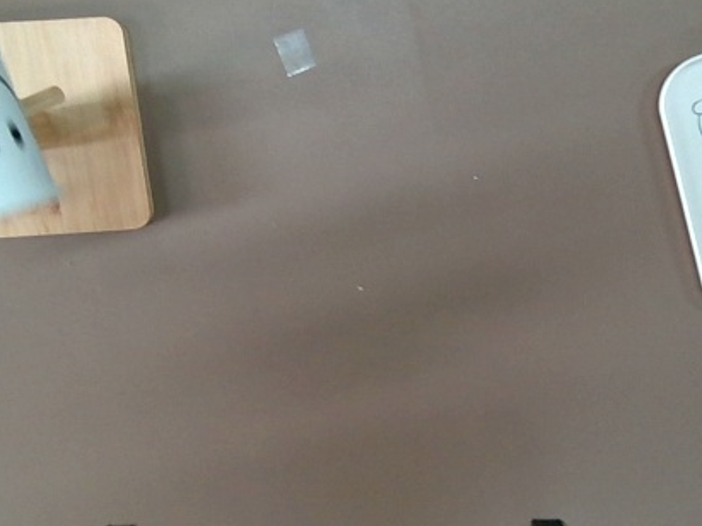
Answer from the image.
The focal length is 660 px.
Q1. As seen in the photo, which lies farther from the camera: pixel (349, 506) or pixel (45, 36)?
A1. pixel (349, 506)

Q2. What's the range from the camera to pixel (82, 309)? Use centimeters. Roughly is fine. Say it as you would aloud.
A2. fifty-six centimetres

Q3. Please tell me the depth of pixel (475, 385) as seen from the camera. Use centimeters. Roughly is fine. Say it as you would aloud.
A3. fifty-eight centimetres

Q4. Give me the depth of pixel (559, 7). Use centimeters. Roughly is fine. Say it as you would aloud.
A4. fifty-one centimetres

Q5. Under 80 centimetres from the camera, pixel (139, 171)?
A5. yes

Q6. What is the distance between pixel (82, 309) and pixel (559, 7), measured point to point? Use centimeters. Roughly is fine. Say it as you would aloud.
A6. forty-five centimetres

